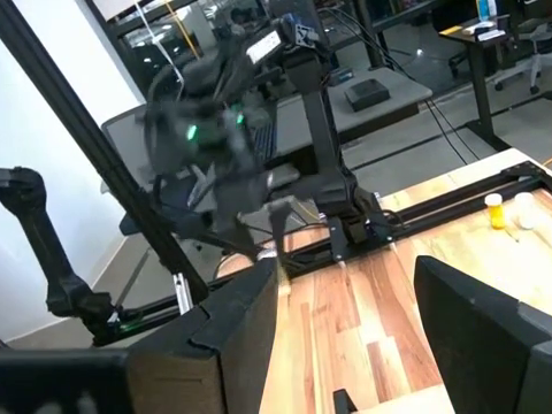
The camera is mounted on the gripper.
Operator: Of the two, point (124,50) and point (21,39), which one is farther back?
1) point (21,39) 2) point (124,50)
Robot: 2
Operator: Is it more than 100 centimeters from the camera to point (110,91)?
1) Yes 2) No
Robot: 1
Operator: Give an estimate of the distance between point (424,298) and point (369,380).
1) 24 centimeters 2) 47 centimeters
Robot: 2
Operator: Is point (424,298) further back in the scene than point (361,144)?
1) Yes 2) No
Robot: 2
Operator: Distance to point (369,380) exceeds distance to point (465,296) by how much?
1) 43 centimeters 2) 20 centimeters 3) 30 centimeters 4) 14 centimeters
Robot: 1
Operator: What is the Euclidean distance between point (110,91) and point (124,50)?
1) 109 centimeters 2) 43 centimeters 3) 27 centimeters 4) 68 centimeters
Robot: 2
